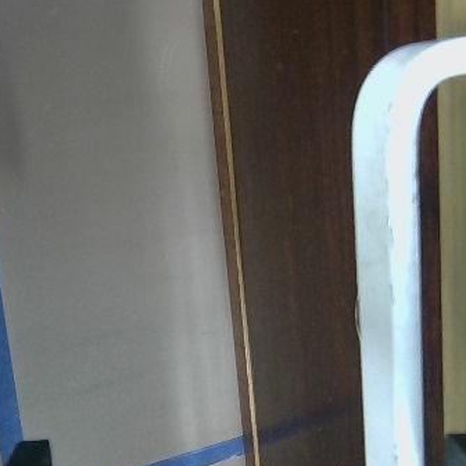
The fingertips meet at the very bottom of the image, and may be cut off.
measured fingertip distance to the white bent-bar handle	3.6 inches
